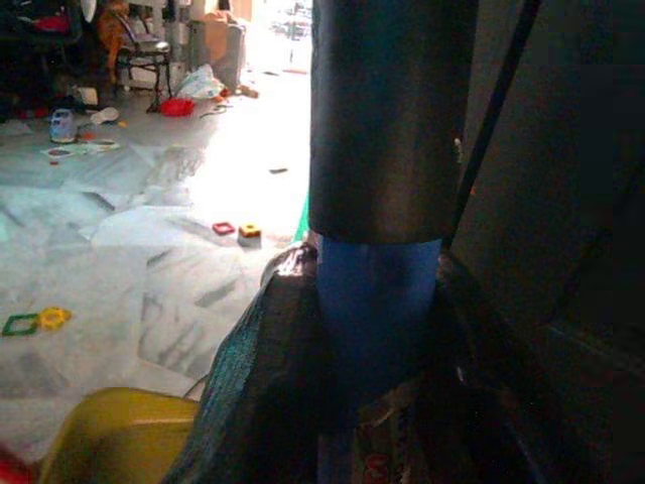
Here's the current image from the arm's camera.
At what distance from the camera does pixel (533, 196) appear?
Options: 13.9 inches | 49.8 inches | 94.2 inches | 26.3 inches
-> 13.9 inches
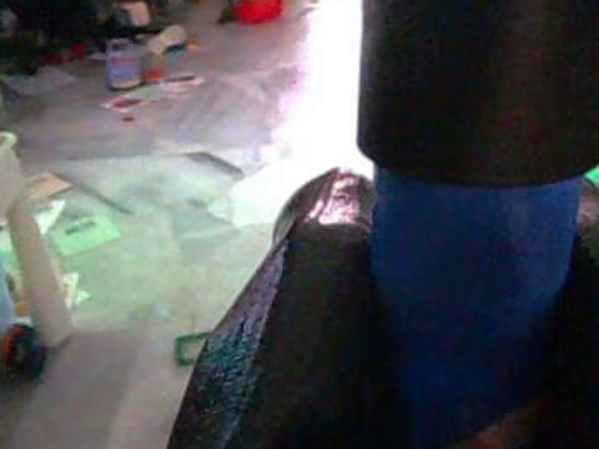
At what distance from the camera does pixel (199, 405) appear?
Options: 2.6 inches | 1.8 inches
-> 2.6 inches
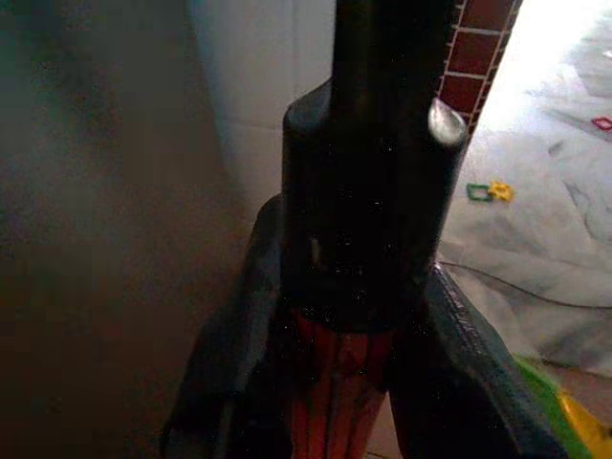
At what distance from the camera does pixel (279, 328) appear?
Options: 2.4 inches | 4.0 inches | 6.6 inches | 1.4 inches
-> 2.4 inches
